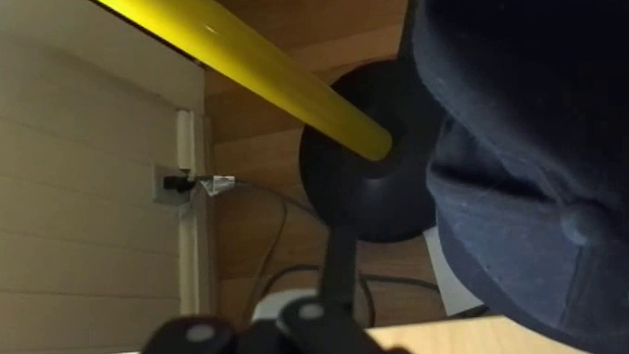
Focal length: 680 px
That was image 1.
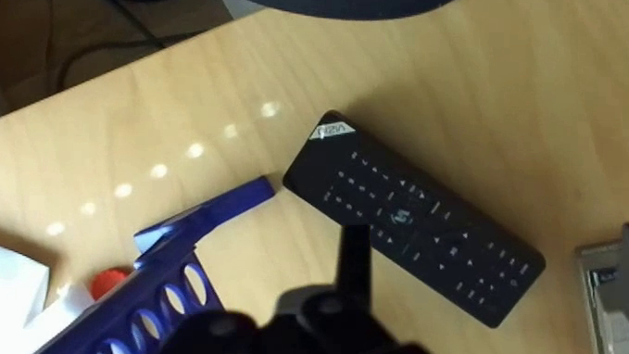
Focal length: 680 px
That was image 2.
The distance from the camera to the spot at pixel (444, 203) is 39.2 cm.
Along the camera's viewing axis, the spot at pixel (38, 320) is 48.8 cm out.
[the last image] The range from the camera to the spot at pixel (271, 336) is 12.1 cm.
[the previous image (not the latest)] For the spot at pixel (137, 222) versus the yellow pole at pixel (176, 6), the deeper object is the spot at pixel (137, 222).
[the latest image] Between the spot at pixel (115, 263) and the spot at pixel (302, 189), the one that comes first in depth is the spot at pixel (302, 189).
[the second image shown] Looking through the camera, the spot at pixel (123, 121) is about 44.6 cm away.
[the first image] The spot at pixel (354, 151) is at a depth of 115.6 cm.
